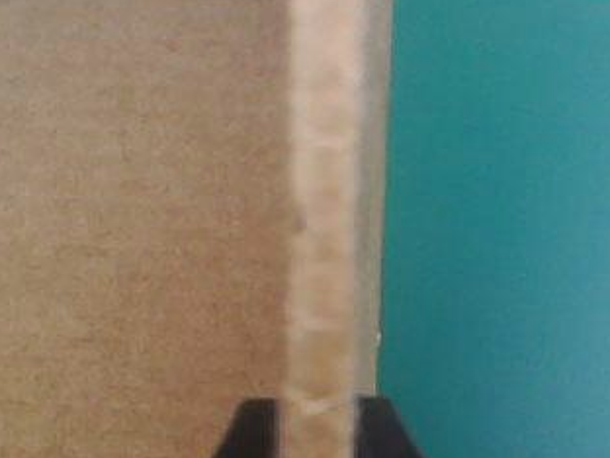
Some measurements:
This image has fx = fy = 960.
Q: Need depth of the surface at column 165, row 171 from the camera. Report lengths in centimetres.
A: Somewhere near 17.6 centimetres.
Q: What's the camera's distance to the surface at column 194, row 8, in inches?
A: About 6.7 inches.
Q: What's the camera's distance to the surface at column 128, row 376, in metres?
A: 0.182 metres or so.
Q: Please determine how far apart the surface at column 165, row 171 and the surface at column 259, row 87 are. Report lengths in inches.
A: Around 0.9 inches, point to point.
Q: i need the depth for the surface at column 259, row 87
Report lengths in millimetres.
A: Depth: 170 millimetres.
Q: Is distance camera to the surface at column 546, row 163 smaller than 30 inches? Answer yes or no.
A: Yes
